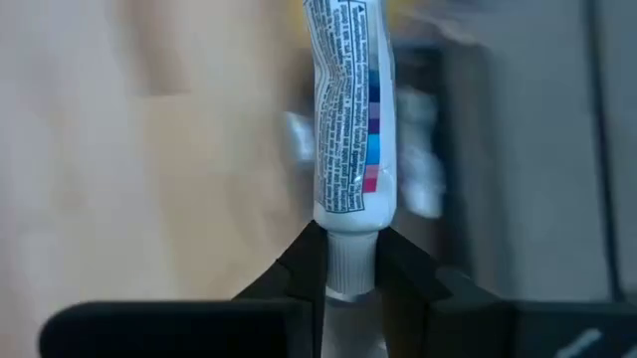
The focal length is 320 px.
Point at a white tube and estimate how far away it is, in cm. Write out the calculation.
Pixel: (354, 169)
Edge pixels: (317, 148), (395, 145)
Span in pixels = √((395 - 317)² + (148 - 145)²) = 78 px
True span ≈ 2.1 cm
Depth = focal length · true span / span in pixels = 320 · 2.1 / 78 = 8.6 cm
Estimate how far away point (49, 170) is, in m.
0.218
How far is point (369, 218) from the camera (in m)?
0.086
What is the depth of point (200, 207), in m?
0.242
